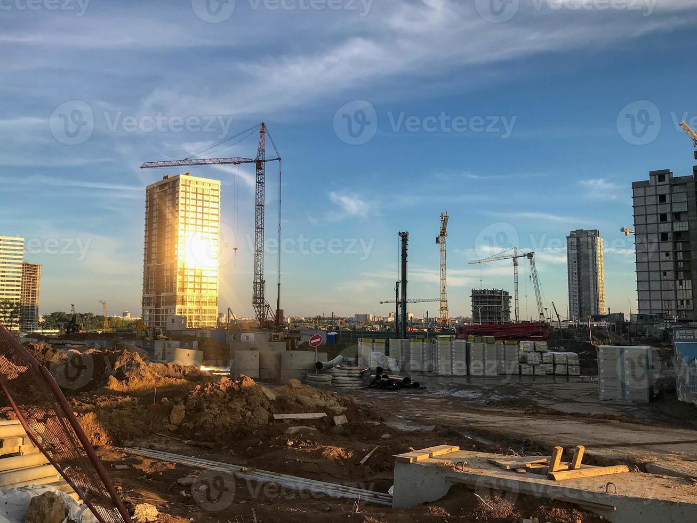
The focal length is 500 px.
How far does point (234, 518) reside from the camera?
6.79 meters

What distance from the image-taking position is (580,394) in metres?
21.2

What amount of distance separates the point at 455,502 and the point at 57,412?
4.94 metres

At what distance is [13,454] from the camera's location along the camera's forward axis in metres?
6.45

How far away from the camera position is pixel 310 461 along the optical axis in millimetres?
9867

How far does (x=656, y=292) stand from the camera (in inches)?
2744

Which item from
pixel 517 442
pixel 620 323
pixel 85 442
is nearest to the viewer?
pixel 85 442

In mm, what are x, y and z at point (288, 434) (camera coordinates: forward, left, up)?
(12195, 1468, -4203)

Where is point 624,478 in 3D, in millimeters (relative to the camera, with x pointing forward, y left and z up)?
(6793, -3742, -2949)

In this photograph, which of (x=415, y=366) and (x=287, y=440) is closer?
(x=287, y=440)

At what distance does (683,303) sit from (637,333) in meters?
23.1

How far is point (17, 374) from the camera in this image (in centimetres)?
579

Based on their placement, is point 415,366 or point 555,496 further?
point 415,366

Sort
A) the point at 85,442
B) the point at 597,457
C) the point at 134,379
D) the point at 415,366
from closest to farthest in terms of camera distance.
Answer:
the point at 85,442, the point at 597,457, the point at 134,379, the point at 415,366

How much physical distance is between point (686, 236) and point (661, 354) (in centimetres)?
4627

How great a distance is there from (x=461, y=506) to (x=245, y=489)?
3917mm

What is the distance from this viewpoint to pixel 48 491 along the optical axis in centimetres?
518

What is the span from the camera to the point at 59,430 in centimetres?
525

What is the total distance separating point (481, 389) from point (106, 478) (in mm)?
20965

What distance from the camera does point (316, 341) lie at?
83.7 ft

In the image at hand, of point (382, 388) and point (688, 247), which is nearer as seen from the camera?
point (382, 388)

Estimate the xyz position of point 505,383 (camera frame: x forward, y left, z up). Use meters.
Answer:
(24.84, -7.81, -6.07)

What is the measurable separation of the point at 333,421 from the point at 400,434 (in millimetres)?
1890
